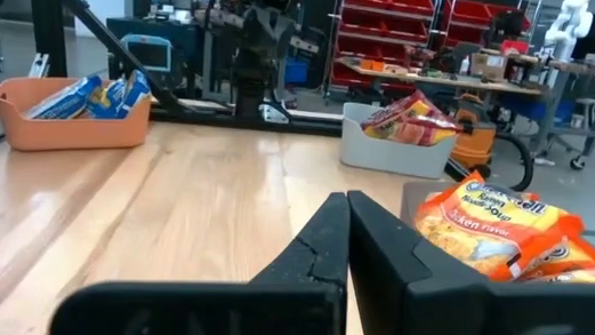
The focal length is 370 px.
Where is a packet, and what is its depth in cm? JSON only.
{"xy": [495, 230], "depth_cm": 31.7}
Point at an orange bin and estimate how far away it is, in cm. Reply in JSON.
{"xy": [21, 93], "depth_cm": 56.6}
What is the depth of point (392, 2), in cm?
438.5
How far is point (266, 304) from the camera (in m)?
0.035
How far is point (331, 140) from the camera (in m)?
0.756
